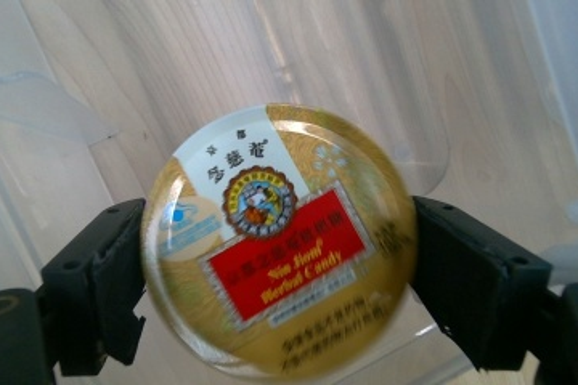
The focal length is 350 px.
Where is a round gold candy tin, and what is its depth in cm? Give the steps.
Pixel: (278, 217)
Edges: (143, 241), (415, 241)
Span in pixels = 415 − 143 = 272 px
Actual span ≈ 6.3 cm
Distance = focal length × actual span / span in pixels = 350 × 6.3 / 272 = 8.1 cm
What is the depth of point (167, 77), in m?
0.166
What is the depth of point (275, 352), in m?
0.078
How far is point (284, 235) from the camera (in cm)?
7.8
